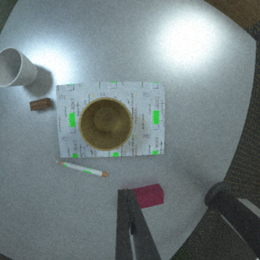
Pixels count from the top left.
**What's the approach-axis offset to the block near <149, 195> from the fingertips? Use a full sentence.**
The forward offset of the block near <149, 195> from the gripper's fingertips along the approach axis is 173 mm.

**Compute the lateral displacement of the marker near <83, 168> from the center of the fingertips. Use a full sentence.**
The lateral shift required before the jaws line up with the marker near <83, 168> is 71 mm left.

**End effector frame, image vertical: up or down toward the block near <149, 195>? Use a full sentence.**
In my own camera frame, to point at the block near <149, 195> I have to go down.

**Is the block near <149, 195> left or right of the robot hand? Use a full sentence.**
The lateral correction needed for the block near <149, 195> is to the right.

